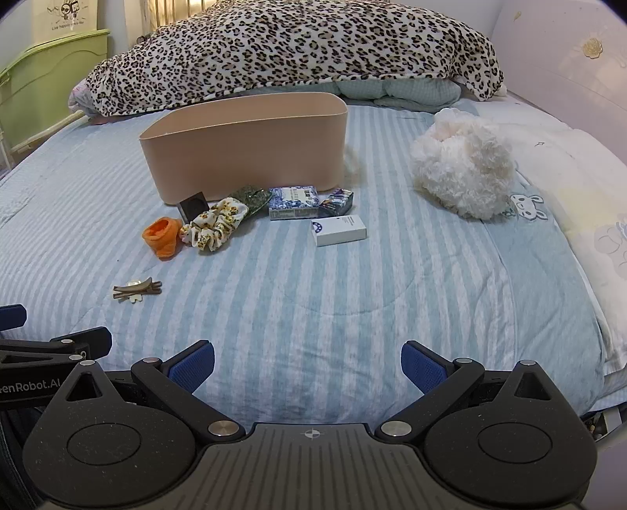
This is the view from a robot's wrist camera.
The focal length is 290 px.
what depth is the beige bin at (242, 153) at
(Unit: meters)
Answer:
0.336 meters
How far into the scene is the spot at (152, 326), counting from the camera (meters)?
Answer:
0.258 meters
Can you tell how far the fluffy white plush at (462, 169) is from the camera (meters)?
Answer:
0.338 meters
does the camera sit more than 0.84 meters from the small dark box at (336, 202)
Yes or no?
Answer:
No
